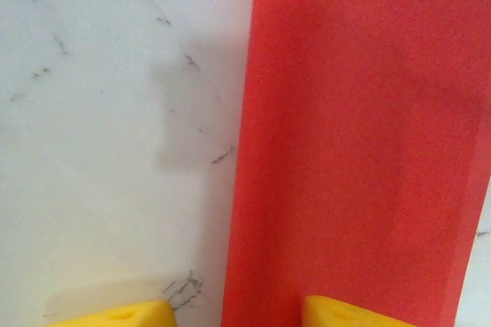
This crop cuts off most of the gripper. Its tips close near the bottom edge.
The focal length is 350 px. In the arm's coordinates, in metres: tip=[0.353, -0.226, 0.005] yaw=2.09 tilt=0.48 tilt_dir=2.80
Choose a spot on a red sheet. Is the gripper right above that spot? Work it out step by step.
Red sheet: pixel (377, 92)
Spot straight below the gripper: (233, 313)
Error right in the picture ≈ 0.042 m
Error up in the picture ≈ 0.060 m
Picture right, in the arm's axes = (cos(yaw), sin(yaw)) = (cos(2.09), sin(2.09)) = (-0.496, 0.868)
Picture up, in the arm's axes = (-sin(yaw), cos(yaw)) = (-0.868, -0.496)
Move = error right · picture right + error up · picture up = 0.042 · (-0.496, 0.868) + 0.060 · (-0.868, -0.496) = (-0.073, 0.007) m
New position = tip + move = (0.353, -0.226) + (-0.073, 0.007) = (0.280, -0.219) m
Distance to move = √((-0.073)² + 0.007²) = 0.073 m
Lined up (within 0.02 m)? 0.073 ≥ 0.02, so no
